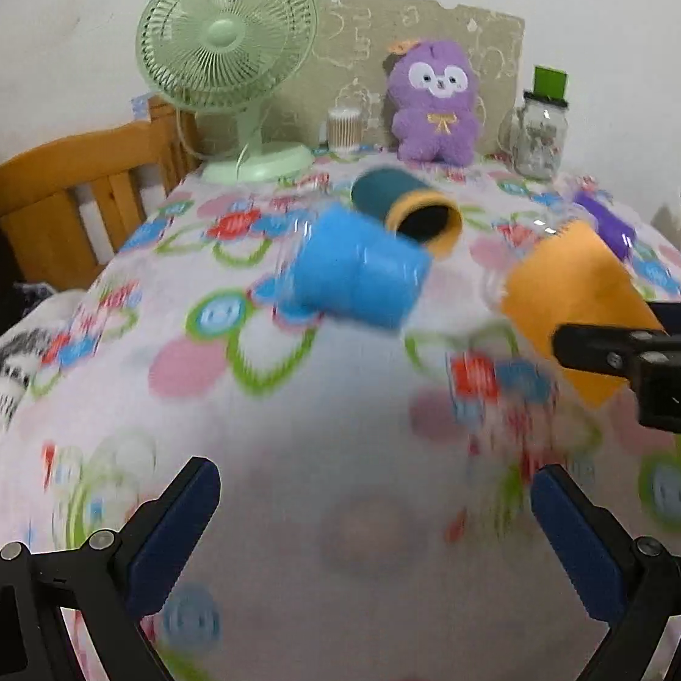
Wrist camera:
**Question:** Suppose the green fan leans over sideways onto the blue cup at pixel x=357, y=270. Which side of the green fan should be propped, right or left, camera's view?
**Answer:** Right

**Question:** Suppose the image were accidentally flipped horizontally. Would the purple plush toy then show up to the right or left of the green fan?
**Answer:** Left

**Question:** First claim: the purple plush toy is not nearer the camera than the green fan. Second claim: the green fan is not nearer the camera than the purple plush toy. Which is mistaken, the first claim or the second claim?
**Answer:** The second claim

